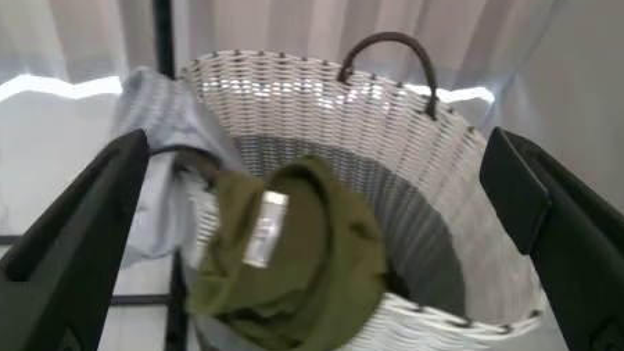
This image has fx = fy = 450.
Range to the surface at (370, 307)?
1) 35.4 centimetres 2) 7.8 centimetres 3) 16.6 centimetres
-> 1
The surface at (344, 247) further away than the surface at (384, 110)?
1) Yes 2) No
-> 2
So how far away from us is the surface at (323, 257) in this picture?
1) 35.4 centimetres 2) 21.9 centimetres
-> 1
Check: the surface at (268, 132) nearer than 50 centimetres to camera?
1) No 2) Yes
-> 1
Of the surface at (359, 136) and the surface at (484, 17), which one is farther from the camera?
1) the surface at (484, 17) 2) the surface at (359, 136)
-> 1
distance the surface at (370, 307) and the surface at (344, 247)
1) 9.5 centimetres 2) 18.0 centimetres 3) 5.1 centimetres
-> 3
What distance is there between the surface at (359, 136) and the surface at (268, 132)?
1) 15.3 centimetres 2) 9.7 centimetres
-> 1
